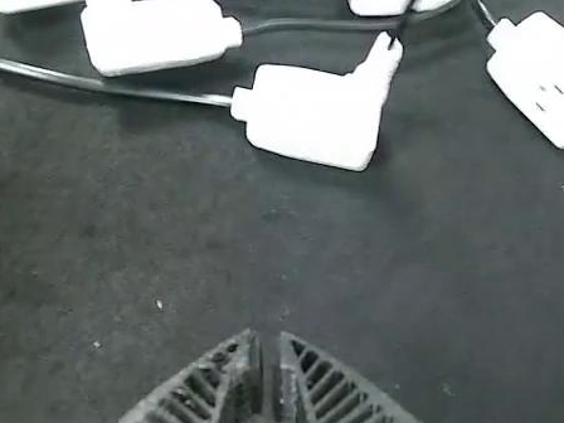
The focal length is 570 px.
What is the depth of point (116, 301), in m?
0.21
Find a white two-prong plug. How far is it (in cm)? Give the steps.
Pixel: (164, 33)
Edges: (84, 30), (221, 12)
Apparent size = sqrt((221 - 84)^2 + (30 - 12)^2) = 138 px
True size: about 5.1 cm
Depth = focal length * true size / apparent size = 570 * 5.1 / 138 = 21.1 cm
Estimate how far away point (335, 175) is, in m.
0.23
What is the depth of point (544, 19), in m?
0.24
